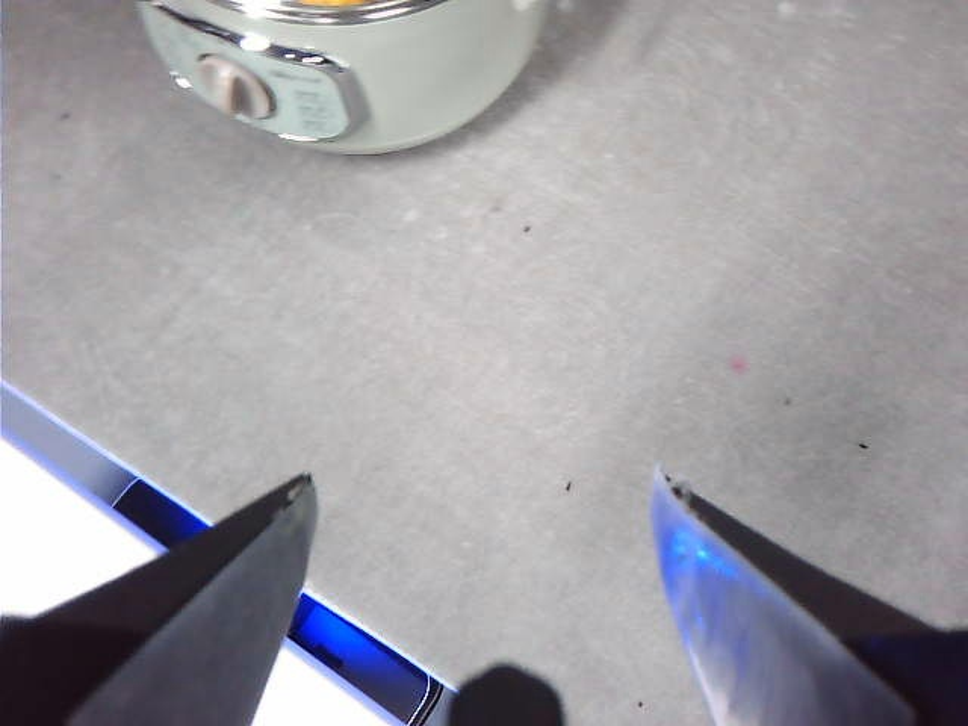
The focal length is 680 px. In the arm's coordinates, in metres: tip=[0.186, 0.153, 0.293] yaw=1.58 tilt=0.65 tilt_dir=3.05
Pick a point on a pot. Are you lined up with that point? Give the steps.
Pot: pixel (339, 76)
Spot straight below the gripper: (454, 541)
Error right in the image ≈ -0.066 m
Error up in the image ≈ 0.221 m
Image right, in the arm's axes = (cos(yaw), sin(yaw)) = (cos(1.58), sin(1.58)) = (-0.009, 1.000)
Image up, in the arm's axes = (-sin(yaw), cos(yaw)) = (-1.000, -0.009)
Move = error right × image right + error up × image up = -0.066 × (-0.009, 1.000) + 0.221 × (-1.000, -0.009) = (-0.220, -0.068) m
New position = tip + move = (0.186, 0.153) + (-0.220, -0.068) = (-0.034, 0.085) m
Distance to move = √((-0.220)² + (-0.068)²) = 0.230 m
Lined up (within 0.02 m)? 0.230 ≥ 0.02, so no
